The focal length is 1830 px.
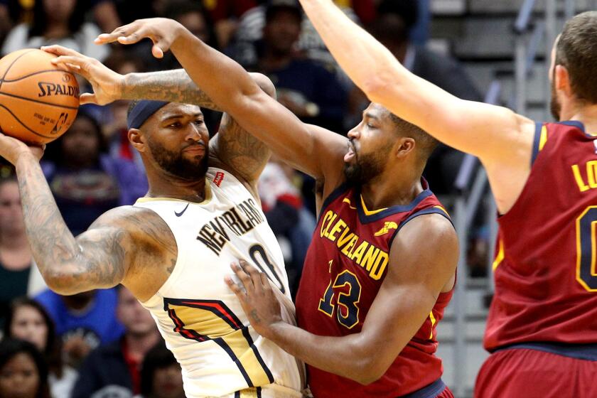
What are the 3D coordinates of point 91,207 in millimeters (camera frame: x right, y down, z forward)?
(-1704, 73, 15062)

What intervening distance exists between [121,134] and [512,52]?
5093mm

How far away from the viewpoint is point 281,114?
7.87 m

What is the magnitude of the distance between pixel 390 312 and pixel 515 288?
0.82 metres

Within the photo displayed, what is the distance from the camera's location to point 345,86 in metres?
18.3

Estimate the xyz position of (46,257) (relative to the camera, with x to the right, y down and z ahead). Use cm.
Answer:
(-95, 22, 694)

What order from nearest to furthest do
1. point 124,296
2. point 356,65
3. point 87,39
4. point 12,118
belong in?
point 356,65 < point 12,118 < point 124,296 < point 87,39

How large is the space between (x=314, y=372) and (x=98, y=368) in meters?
5.53

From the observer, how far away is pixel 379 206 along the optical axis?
26.5 feet

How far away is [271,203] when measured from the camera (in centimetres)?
1480

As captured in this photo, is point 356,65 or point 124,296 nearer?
point 356,65

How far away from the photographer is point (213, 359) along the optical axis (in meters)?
8.14

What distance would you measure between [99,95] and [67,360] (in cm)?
673

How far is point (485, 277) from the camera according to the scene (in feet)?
57.0

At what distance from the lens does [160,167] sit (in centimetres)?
868

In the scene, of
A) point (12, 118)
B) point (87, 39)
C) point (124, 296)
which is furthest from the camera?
point (87, 39)

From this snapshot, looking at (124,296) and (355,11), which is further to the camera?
(355,11)

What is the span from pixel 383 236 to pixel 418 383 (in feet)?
2.22

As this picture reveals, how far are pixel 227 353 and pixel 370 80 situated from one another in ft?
7.37

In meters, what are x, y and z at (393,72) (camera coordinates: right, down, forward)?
(0.32, -0.43, 6.21)

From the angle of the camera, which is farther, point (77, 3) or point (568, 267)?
point (77, 3)

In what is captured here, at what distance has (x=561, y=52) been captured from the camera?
6.70m

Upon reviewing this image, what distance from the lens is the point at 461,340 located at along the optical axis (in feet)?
45.9
